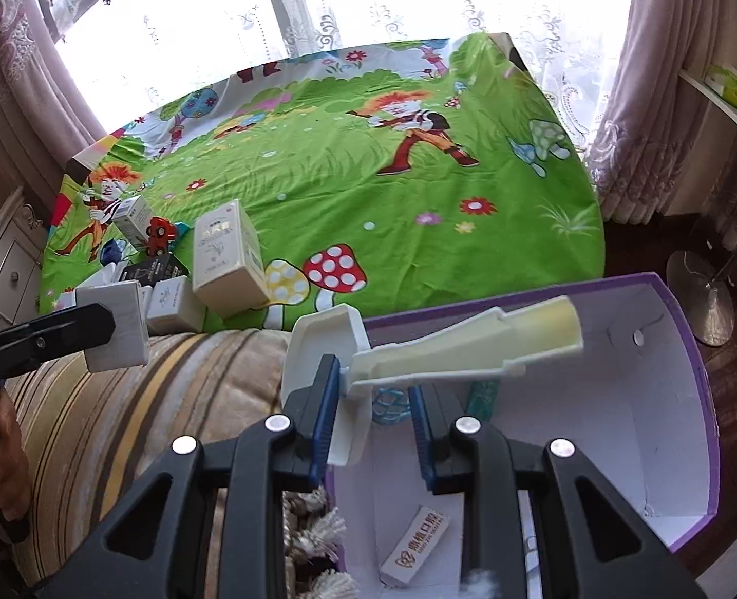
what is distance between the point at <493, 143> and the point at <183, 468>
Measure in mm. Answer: ~394 mm
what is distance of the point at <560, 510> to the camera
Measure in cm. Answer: ~4.7 cm
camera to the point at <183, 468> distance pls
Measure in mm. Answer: ~59 mm
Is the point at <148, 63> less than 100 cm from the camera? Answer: Yes
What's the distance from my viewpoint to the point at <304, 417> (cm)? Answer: ~8.6 cm
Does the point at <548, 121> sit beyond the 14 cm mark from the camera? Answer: Yes
